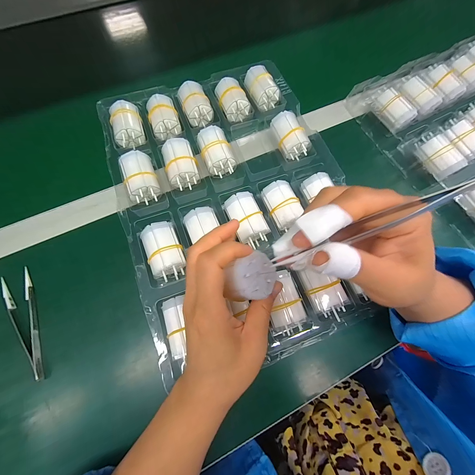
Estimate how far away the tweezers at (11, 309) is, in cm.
25.3
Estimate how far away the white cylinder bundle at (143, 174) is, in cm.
29.4
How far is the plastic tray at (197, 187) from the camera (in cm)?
30.2
